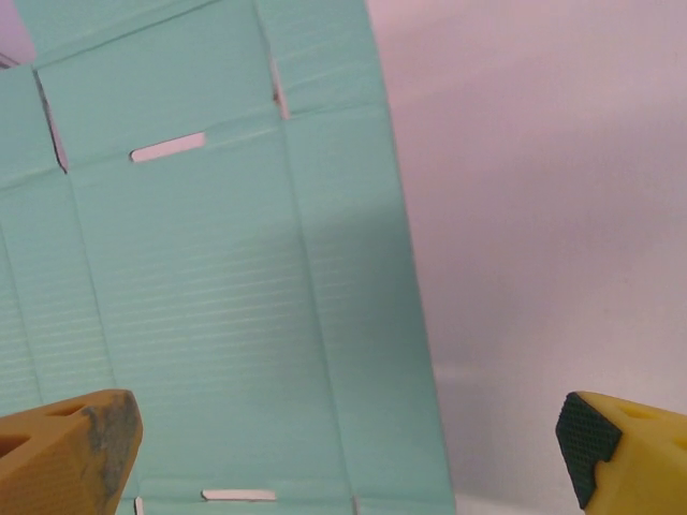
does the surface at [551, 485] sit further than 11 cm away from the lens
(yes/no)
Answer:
Yes
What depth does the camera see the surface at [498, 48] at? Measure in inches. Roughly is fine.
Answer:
11
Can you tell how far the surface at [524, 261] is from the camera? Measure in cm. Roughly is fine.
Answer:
23
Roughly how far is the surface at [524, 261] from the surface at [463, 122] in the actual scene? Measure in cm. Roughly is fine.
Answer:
11
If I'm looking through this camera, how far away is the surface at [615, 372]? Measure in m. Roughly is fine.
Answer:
0.19
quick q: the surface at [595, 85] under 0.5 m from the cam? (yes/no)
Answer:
Yes
